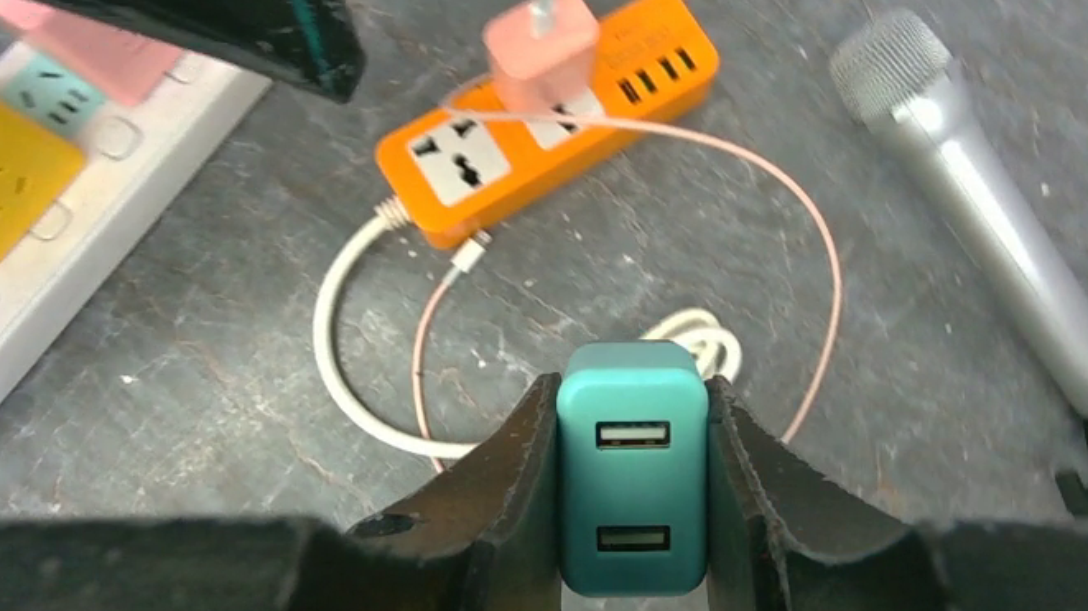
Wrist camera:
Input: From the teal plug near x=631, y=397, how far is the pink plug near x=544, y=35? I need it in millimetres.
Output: 201 millimetres
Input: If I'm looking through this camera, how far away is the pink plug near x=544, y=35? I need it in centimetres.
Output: 27.5 centimetres
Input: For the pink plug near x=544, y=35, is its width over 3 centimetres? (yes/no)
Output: yes
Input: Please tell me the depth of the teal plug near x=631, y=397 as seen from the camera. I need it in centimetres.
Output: 11.9 centimetres
